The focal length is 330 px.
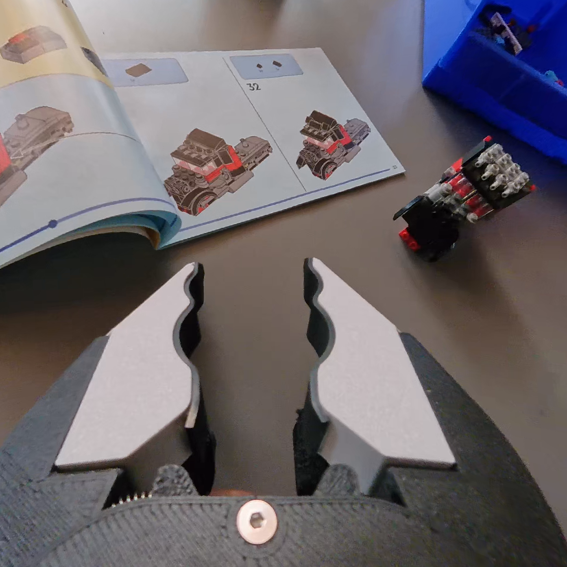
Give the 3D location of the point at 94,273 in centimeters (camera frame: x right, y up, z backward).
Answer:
(-8.6, 0.4, -14.1)

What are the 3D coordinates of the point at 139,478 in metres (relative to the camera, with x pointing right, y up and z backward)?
(-0.029, -0.039, -0.060)

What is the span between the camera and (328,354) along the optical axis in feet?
0.286

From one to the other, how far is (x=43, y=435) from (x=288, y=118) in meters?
0.228

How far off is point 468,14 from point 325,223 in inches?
8.33

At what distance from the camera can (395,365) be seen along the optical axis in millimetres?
85

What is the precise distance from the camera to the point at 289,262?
18.7 cm

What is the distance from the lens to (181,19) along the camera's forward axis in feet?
0.753

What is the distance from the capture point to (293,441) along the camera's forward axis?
0.485 feet

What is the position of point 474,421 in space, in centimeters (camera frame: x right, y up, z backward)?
(4.0, -2.9, -7.2)

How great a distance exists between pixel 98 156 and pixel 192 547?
0.132 m

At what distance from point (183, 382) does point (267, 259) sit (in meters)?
0.113

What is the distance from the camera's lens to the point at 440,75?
305mm

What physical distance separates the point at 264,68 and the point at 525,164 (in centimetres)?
26.6

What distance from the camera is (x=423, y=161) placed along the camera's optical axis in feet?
0.910

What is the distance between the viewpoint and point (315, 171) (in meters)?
0.222

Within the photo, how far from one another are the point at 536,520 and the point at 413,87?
343mm

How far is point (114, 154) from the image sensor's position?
12.7 cm
